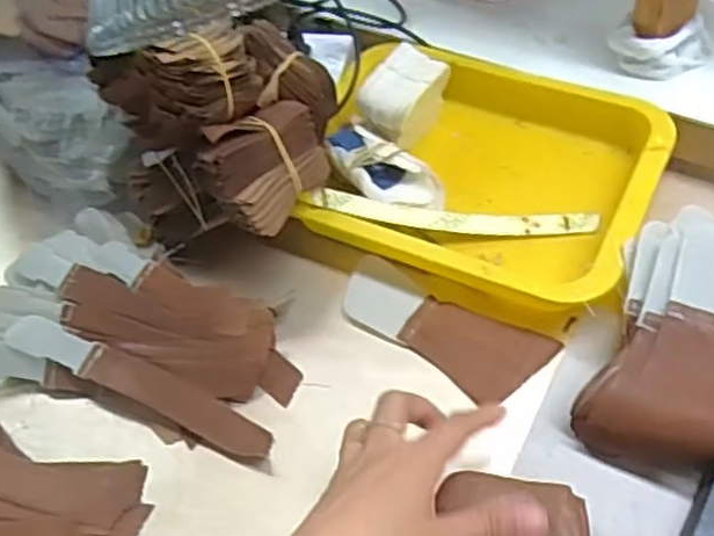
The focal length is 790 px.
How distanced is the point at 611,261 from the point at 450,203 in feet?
0.454

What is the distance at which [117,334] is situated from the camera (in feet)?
1.711

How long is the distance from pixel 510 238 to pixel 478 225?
25mm

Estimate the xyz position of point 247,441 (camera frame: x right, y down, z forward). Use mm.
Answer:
(-67, 106, 488)

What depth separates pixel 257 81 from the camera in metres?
0.539

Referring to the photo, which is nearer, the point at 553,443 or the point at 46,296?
the point at 553,443

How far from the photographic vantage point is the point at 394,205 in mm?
555

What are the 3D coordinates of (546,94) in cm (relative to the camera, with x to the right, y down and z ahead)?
(14.6, -13.3, 60.0)

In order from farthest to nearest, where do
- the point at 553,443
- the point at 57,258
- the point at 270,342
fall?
the point at 57,258, the point at 270,342, the point at 553,443

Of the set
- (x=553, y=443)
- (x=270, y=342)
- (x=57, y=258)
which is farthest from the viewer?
(x=57, y=258)

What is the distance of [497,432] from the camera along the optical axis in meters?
0.478

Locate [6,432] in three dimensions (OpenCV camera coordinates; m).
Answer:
(-0.220, 0.103, 0.507)

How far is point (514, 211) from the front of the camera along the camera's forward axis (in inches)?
22.72

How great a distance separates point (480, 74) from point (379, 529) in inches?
15.31

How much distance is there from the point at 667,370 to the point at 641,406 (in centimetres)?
2.5

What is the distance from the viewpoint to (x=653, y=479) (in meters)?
0.439

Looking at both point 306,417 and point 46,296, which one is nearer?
point 306,417

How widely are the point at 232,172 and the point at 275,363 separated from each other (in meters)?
0.126

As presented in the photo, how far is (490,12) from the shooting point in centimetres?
67.2

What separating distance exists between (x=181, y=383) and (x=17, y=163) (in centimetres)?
23.1

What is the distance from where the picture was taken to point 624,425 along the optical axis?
1.436 feet

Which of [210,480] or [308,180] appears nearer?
[210,480]

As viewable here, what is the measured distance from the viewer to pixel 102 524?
45.8 centimetres
